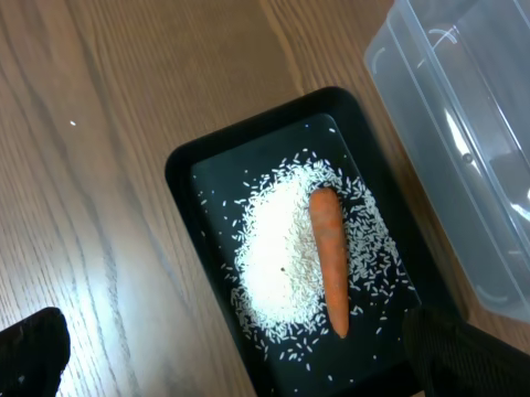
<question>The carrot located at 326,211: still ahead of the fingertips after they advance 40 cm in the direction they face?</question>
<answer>No</answer>
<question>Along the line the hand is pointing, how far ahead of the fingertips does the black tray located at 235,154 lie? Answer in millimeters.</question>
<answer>266 mm</answer>
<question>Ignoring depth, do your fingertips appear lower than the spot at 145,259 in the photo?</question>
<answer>Yes</answer>
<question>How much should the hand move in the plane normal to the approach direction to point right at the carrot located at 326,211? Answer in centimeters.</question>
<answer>Right by 8.3 cm; down by 8.1 cm</answer>
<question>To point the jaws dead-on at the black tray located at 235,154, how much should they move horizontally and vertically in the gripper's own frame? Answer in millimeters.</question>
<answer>Right by 1 mm; down by 44 mm</answer>
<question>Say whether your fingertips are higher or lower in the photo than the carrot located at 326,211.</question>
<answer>Lower</answer>
